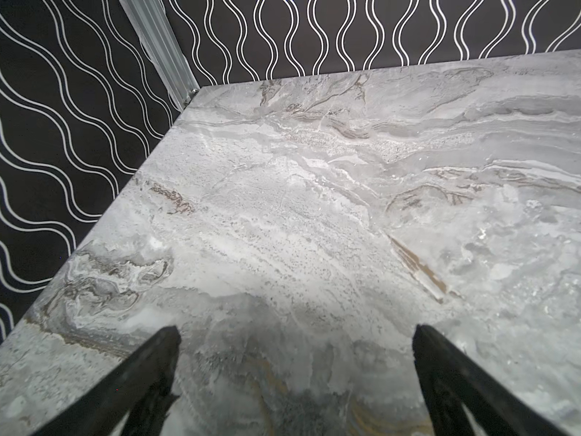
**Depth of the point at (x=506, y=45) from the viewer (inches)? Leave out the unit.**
12.7

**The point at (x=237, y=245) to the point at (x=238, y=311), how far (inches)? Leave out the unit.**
2.0

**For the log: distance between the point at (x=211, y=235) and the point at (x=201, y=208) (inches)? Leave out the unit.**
1.4

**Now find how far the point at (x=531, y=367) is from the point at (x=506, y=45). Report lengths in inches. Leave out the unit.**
15.8

